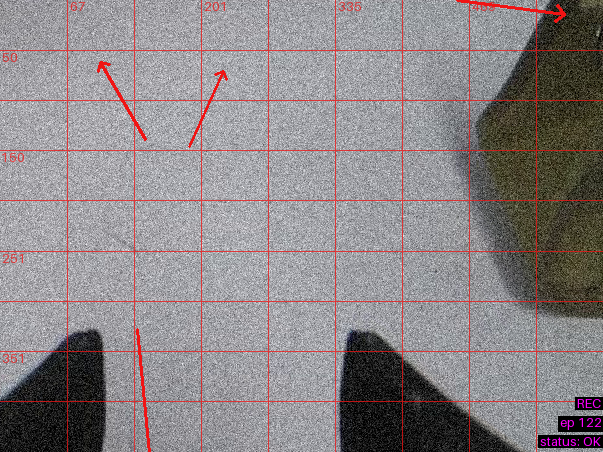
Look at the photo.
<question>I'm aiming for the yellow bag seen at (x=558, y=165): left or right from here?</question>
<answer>Compared with the jaws, the yellow bag seen at (x=558, y=165) is off to the right.</answer>
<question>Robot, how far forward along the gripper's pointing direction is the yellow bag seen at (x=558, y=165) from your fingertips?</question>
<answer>Looking down the gripper's axis, the fingertips are behind the yellow bag seen at (x=558, y=165) by 0.275 metres.</answer>
